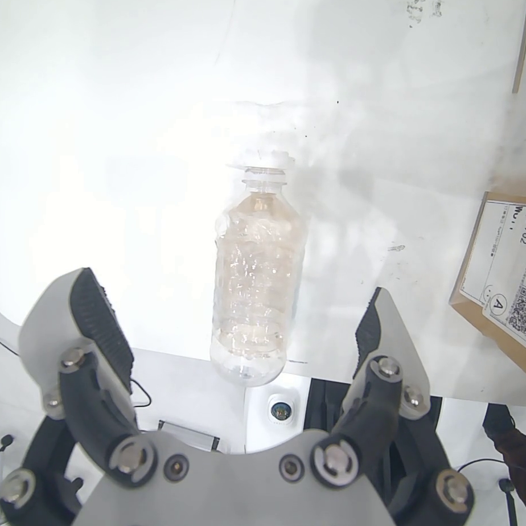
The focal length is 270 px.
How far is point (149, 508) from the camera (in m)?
0.050
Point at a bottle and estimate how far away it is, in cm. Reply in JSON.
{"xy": [261, 235], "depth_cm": 18.1}
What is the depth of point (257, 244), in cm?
18.4
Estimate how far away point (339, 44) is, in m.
0.179
